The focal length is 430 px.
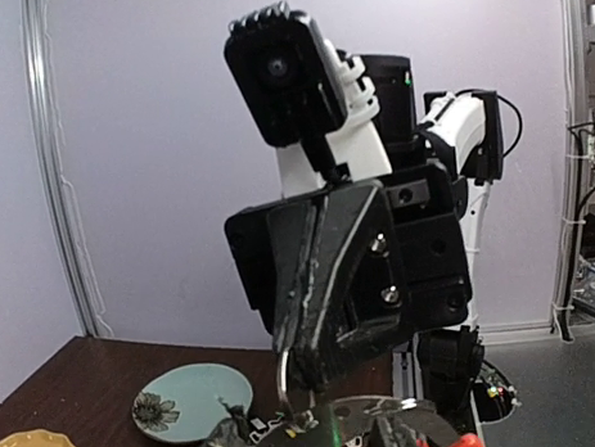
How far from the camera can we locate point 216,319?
2.853 ft

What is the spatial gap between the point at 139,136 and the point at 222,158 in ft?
0.585

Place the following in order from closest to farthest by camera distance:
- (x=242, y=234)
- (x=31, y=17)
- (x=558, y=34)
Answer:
1. (x=242, y=234)
2. (x=558, y=34)
3. (x=31, y=17)

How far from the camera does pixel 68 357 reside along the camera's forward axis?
0.800m

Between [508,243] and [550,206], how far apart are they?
0.103 meters

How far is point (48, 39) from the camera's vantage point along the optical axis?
2.483 feet

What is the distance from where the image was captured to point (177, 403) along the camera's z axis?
643mm

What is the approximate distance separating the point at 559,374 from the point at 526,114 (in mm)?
436

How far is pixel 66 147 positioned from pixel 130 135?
17.2cm

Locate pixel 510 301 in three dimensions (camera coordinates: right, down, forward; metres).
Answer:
(0.400, 0.148, 0.738)

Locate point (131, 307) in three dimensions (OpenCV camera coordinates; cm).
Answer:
(-37.1, 18.9, 91.0)

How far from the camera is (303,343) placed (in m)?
0.109

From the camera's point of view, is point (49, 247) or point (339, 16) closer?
point (339, 16)

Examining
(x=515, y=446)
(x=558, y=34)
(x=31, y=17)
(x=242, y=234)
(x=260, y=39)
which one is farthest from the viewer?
(x=31, y=17)

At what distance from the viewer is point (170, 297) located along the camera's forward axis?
87.8cm

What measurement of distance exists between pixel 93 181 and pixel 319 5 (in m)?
0.566

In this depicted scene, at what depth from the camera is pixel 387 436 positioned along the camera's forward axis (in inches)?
3.20

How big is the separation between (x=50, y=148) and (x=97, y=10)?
30.5 centimetres

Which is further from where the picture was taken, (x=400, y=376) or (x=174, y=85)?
(x=174, y=85)

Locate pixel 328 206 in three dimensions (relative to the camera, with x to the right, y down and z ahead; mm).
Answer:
(11, -6, 157)

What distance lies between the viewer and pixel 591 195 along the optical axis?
2.041 ft

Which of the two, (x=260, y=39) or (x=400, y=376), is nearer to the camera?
(x=260, y=39)

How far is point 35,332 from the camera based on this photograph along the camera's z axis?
77.2 cm
